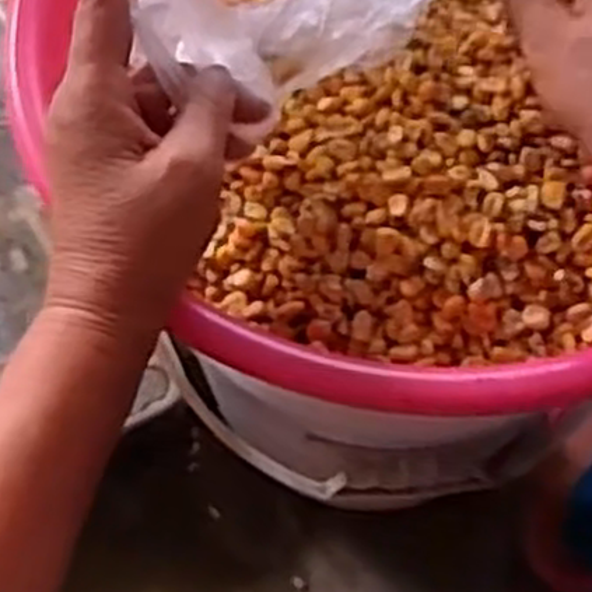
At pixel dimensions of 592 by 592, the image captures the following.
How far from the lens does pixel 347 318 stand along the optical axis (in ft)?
1.430

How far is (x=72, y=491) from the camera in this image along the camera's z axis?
13.75 inches

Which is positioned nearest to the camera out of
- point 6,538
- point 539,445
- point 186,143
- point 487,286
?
point 6,538

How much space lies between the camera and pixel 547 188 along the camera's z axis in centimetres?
43.6

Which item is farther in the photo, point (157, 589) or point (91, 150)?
point (157, 589)

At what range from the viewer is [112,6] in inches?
14.35

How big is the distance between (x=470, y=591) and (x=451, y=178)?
504 millimetres

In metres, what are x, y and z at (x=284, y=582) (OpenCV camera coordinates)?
(-0.010, 0.223, 0.849)

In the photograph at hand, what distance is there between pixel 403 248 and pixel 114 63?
13.8 centimetres

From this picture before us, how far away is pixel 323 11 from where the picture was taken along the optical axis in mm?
434

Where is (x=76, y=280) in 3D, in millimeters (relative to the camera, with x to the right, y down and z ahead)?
(-74, -5, 356)

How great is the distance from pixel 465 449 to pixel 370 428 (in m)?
0.066

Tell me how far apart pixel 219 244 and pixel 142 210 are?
0.102 metres

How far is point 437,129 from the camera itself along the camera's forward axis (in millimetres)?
447

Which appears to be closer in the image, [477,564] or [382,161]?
[382,161]

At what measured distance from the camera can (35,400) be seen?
34.2cm

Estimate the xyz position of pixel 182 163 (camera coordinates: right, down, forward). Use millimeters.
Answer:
(-38, -45, 357)

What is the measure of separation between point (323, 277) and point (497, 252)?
2.73 inches

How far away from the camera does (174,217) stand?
1.176 feet

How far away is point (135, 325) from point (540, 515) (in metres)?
0.528

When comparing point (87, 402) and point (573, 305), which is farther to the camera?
point (573, 305)

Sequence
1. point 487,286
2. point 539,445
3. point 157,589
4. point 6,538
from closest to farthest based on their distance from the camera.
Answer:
1. point 6,538
2. point 487,286
3. point 539,445
4. point 157,589

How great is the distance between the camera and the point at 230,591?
2.771 ft
